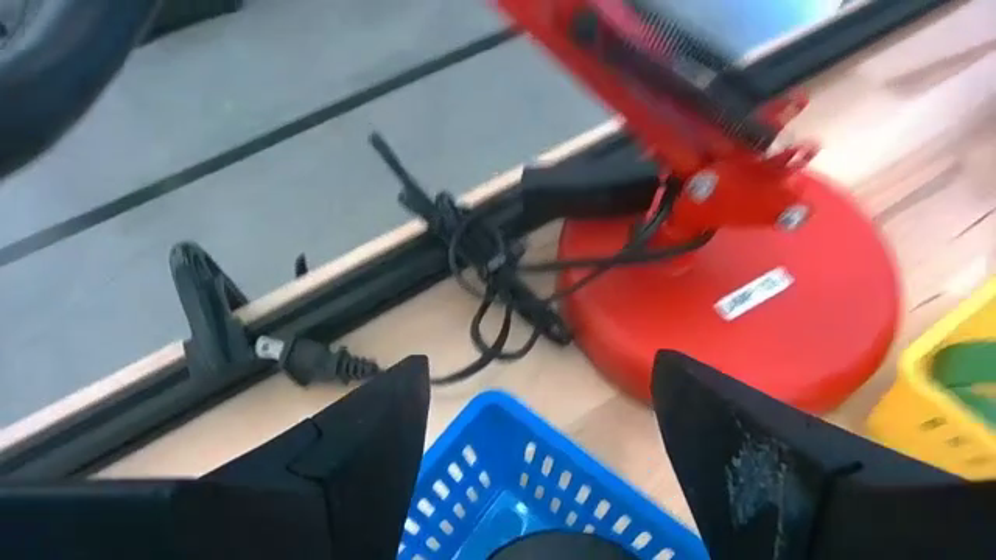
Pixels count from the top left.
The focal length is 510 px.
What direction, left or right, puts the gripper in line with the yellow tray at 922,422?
right
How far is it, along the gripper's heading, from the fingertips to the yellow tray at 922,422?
1.6 in
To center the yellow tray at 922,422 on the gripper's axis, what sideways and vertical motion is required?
right by 5.0 in, down by 1.7 in
